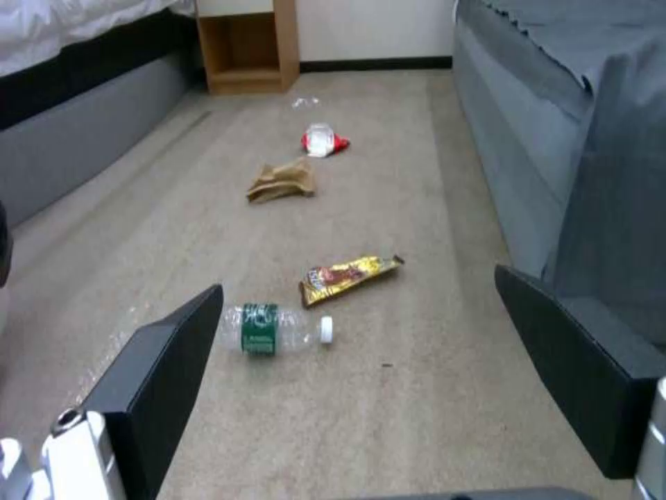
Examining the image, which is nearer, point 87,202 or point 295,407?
point 295,407

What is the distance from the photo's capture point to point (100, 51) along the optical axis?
1.130 meters

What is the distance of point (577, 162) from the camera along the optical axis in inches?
15.33

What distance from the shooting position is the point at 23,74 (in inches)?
35.11

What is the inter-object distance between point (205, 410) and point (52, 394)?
0.258 meters

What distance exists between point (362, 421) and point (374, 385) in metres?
0.052

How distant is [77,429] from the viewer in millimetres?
65

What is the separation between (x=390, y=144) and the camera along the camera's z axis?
1.138m

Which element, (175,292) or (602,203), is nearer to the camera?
(602,203)

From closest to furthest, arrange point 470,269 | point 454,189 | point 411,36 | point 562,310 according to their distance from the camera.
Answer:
point 562,310
point 470,269
point 454,189
point 411,36

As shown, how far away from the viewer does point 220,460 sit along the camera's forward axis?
446 millimetres

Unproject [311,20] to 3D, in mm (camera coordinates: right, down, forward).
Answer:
(-108, -888, 1781)

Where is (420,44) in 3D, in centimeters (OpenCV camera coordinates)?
(45.3, -78.0, 174.4)

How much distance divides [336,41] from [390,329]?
1.530 meters

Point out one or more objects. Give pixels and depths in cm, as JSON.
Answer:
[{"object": "bottle", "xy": [267, 332], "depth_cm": 52.7}]

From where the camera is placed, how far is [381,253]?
730mm

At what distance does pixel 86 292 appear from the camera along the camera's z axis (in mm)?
708

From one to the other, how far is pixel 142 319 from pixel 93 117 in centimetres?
75.1
